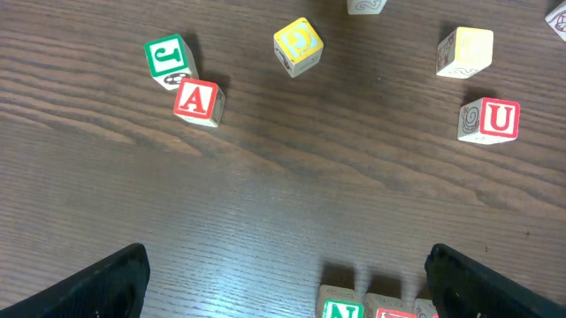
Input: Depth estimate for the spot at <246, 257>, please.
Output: about 244 mm
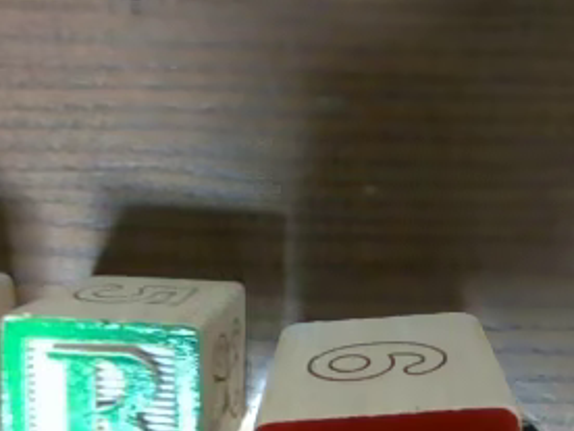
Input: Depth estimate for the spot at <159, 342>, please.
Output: about 100 mm
